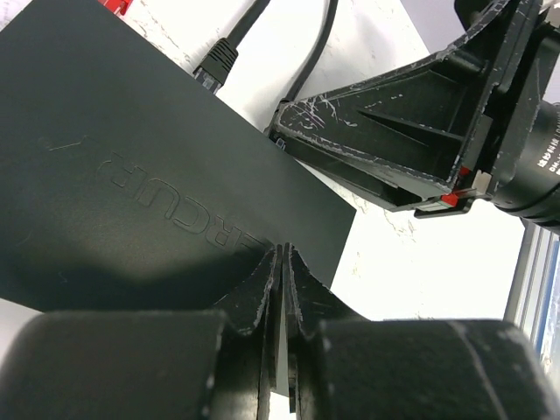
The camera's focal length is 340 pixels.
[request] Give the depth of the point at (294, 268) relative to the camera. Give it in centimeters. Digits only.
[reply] 11.6
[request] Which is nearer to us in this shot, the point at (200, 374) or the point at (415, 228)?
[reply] point at (200, 374)
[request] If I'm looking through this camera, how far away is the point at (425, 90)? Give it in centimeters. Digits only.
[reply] 15.7
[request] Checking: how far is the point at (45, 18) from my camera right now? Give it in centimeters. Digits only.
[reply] 10.7
